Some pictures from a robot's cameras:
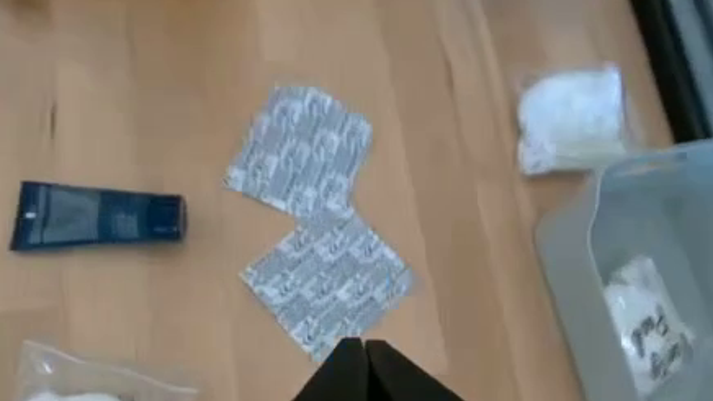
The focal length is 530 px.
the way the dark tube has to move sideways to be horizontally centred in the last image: right.
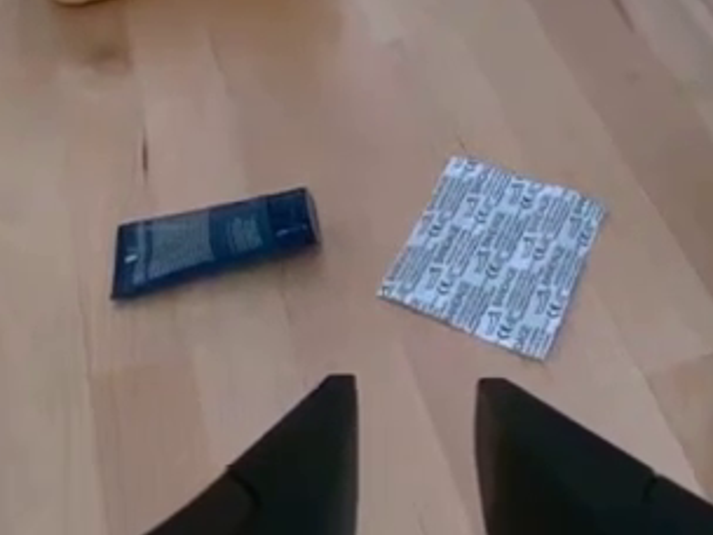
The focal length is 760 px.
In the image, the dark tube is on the left.
